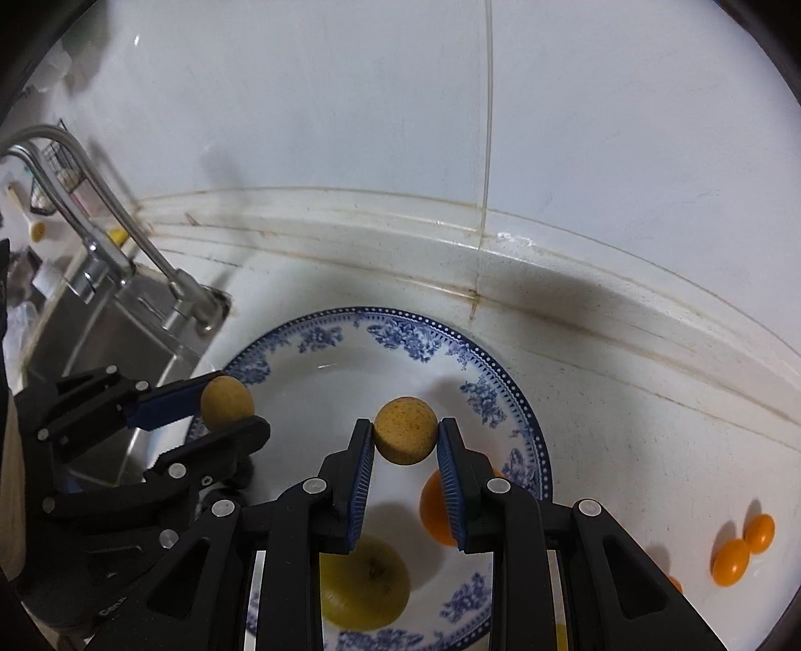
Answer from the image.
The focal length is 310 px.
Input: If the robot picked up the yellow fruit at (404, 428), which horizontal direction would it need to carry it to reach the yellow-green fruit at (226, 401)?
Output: Left
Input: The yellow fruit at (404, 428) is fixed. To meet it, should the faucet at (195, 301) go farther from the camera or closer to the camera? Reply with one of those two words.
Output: Closer
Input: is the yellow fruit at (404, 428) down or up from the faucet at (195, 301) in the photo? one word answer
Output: Down
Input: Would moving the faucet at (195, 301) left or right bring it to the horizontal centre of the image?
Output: Right
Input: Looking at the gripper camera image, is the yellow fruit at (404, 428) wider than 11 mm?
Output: Yes
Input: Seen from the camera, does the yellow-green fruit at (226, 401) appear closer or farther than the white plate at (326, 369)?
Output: Closer
